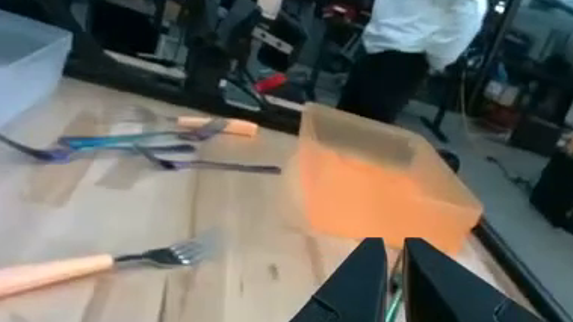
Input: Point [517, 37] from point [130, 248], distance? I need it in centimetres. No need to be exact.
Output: 435 centimetres
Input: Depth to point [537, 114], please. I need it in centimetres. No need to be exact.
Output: 414 centimetres
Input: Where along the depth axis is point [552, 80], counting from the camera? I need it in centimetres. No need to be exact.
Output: 405 centimetres
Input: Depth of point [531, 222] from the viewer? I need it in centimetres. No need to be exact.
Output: 303 centimetres
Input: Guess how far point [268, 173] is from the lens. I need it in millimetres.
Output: 530 millimetres
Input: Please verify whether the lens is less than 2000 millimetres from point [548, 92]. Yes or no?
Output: no
